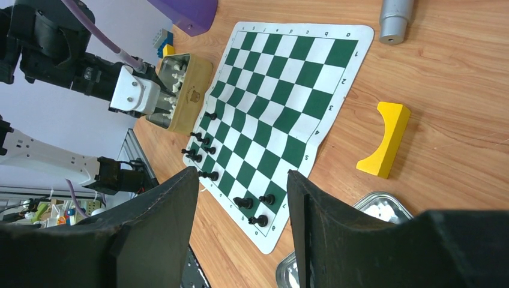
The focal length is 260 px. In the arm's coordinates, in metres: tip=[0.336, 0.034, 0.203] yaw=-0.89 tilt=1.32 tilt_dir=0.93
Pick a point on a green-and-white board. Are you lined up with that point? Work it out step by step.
Green-and-white board: pixel (289, 67)
Spot straight below the gripper: (365, 199)
Offset right in the picture ≈ -0.093 m
Offset up in the picture ≈ 0.217 m
Picture right, in the arm's axes = (cos(yaw), sin(yaw)) = (cos(-0.89), sin(-0.89)) = (0.629, -0.777)
Picture up, in the arm's axes = (-sin(yaw), cos(yaw)) = (0.777, 0.629)
Move = offset right · picture right + offset up · picture up = -0.093 · (0.629, -0.777) + 0.217 · (0.777, 0.629) = (0.110, 0.209) m
Goal = tip + move = (0.336, 0.034) + (0.110, 0.209) = (0.446, 0.243) m
Length of the move = √(0.110² + 0.209²) = 0.236 m
Lined up (within 0.02 m)? 0.236 ≥ 0.02, so no
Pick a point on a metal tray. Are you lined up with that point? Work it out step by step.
Metal tray: pixel (379, 204)
Spot straight below the gripper: (365, 199)
Offset right in the picture ≈ 0.010 m
Offset up in the picture ≈ -0.005 m
Picture right, in the arm's axes = (cos(yaw), sin(yaw)) = (cos(-0.89), sin(-0.89)) = (0.629, -0.777)
Picture up, in the arm's axes = (-sin(yaw), cos(yaw)) = (0.777, 0.629)
Move = offset right · picture right + offset up · picture up = 0.010 · (0.629, -0.777) + (-0.005) · (0.777, 0.629) = (0.002, -0.011) m
Goal = tip + move = (0.336, 0.034) + (0.002, -0.011) = (0.338, 0.023) m
Length of the move = √(0.002² + (-0.011)²) = 0.011 m
Lined up (within 0.02 m)? 0.011 < 0.02, so yes
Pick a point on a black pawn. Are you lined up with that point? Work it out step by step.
Black pawn: pixel (262, 220)
Spot straight below the gripper: (365, 199)
Offset right in the picture ≈ -0.156 m
Offset up in the picture ≈ -0.014 m
Picture right, in the arm's axes = (cos(yaw), sin(yaw)) = (cos(-0.89), sin(-0.89)) = (0.629, -0.777)
Picture up, in the arm's axes = (-sin(yaw), cos(yaw)) = (0.777, 0.629)
Move = offset right · picture right + offset up · picture up = -0.156 · (0.629, -0.777) + (-0.014) · (0.777, 0.629) = (-0.109, 0.112) m
Goal = tip + move = (0.336, 0.034) + (-0.109, 0.112) = (0.227, 0.146) m
Length of the move = √((-0.109)² + 0.112²) = 0.156 m
Lined up (within 0.02 m)? 0.156 ≥ 0.02, so no
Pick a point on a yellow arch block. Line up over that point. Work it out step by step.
Yellow arch block: pixel (375, 165)
Spot straight below the gripper: (365, 199)
Offset right in the picture ≈ 0.020 m
Offset up in the picture ≈ 0.030 m
Picture right, in the arm's axes = (cos(yaw), sin(yaw)) = (cos(-0.89), sin(-0.89)) = (0.629, -0.777)
Picture up, in the arm's axes = (-sin(yaw), cos(yaw)) = (0.777, 0.629)
Move = offset right · picture right + offset up · picture up = 0.020 · (0.629, -0.777) + 0.030 · (0.777, 0.629) = (0.036, 0.003) m
Goal = tip + move = (0.336, 0.034) + (0.036, 0.003) = (0.372, 0.037) m
Length of the move = √(0.036² + 0.003²) = 0.036 m
Lined up before moving (within 0.02 m)? 0.036 ≥ 0.02, so no
